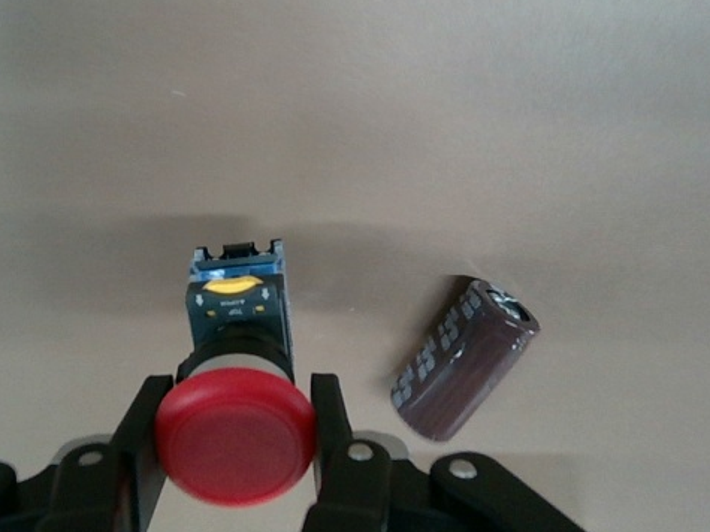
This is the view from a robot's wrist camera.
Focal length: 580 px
- Which side of the image, left or right, is nearer to the dark brown capacitor?
= right
- Keeping the red button at (235,432) visible while masking the dark brown capacitor, from which side of the image should a card slide in: left or right?
= right
- Which of the dark brown capacitor or the red button at (235,432) could the wrist camera touch with a longer straight move?
= the dark brown capacitor
- If they were exactly equal in size, which would fill more of the frame: the dark brown capacitor or the red button at (235,432)?
= the red button
- To centre the red button at (235,432) in a zoomed-in view, which direction should the image itself be dragged, left or right?
= right
